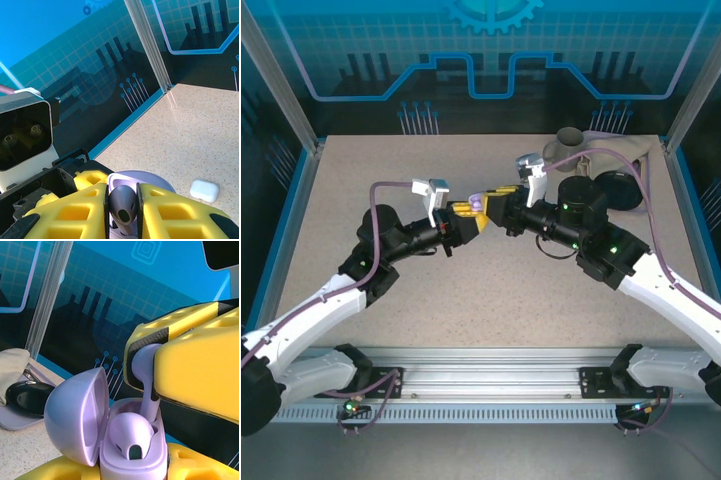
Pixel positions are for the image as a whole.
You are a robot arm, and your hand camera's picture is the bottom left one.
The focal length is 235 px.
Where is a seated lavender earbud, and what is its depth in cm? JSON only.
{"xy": [130, 435], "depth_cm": 6.5}
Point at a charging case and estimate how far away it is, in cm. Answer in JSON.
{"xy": [134, 468], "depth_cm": 6.2}
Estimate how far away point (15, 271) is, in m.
0.66
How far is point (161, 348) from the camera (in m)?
0.07
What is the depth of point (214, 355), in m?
0.07
